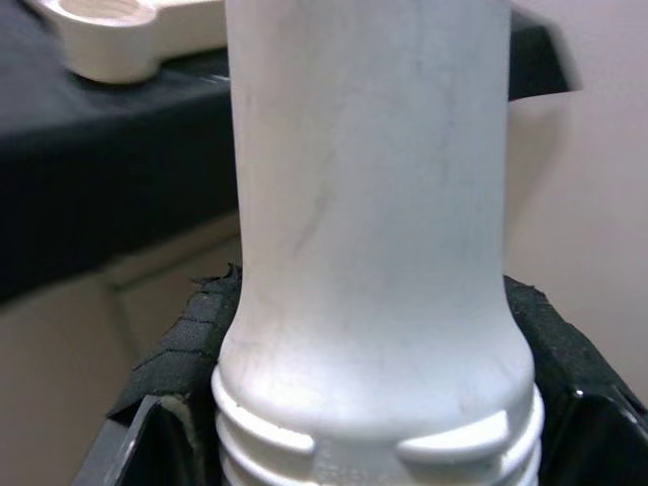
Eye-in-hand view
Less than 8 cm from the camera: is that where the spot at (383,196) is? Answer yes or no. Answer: yes
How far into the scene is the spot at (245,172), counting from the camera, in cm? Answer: 6.1
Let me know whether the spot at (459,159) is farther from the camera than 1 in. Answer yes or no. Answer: yes
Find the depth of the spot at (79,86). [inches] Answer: 10.0
